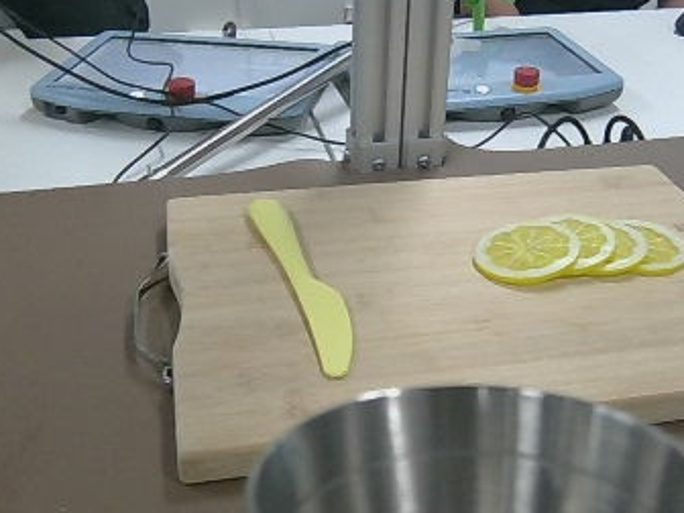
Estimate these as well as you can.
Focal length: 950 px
Of the surface at (x=220, y=188) and the surface at (x=497, y=110), which has the smaller depth?
=> surface at (x=220, y=188)
I'm trying to figure out how much farther back the surface at (x=575, y=74) is than the surface at (x=674, y=418). Any idea? I need it in centimeters. Round it. Digits only.
=> 64
Say how far the surface at (x=220, y=188) is from the surface at (x=497, y=110). I need it in centimeters. Round it. Digits only.
=> 46
Tell me the distance from the viewpoint to the surface at (x=345, y=418). I need it in centimeters. Round it. Digits only.
=> 14
